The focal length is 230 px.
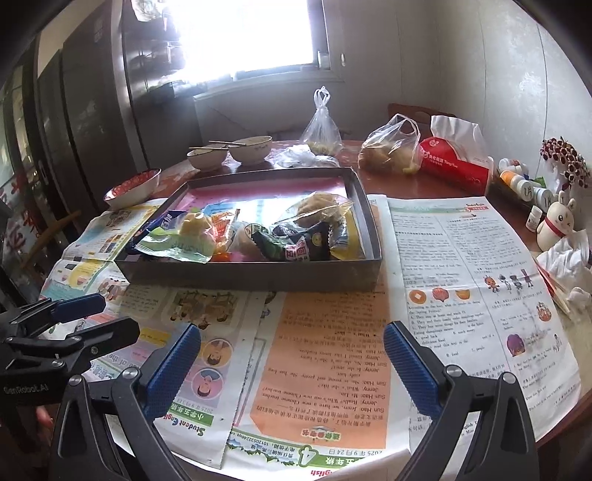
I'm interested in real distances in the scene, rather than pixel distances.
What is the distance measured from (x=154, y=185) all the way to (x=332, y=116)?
3.632ft

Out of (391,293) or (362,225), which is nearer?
(391,293)

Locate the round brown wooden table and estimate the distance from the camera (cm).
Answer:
(437, 181), 39.1 cm

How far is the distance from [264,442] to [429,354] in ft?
0.392

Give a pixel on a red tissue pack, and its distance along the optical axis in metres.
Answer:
(457, 167), 0.349 metres

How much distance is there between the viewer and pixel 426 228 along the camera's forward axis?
0.275m

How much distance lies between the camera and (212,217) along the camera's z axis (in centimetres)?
27.1

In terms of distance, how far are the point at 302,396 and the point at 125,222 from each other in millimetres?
467

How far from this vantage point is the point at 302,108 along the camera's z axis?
112.8cm

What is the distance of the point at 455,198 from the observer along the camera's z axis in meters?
0.316

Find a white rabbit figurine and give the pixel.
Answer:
(557, 222)

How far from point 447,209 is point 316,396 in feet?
1.099

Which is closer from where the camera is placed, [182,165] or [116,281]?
[116,281]

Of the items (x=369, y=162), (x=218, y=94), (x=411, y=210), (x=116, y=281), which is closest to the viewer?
(x=116, y=281)

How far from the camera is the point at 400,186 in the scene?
1.232 feet

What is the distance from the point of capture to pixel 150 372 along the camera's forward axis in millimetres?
66

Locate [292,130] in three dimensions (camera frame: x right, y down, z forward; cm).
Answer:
(-0.8, -76.9, 120.4)

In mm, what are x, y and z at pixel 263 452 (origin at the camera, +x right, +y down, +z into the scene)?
(-20, 128, 109)

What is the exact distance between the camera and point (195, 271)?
0.206 metres

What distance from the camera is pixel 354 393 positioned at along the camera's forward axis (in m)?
0.138
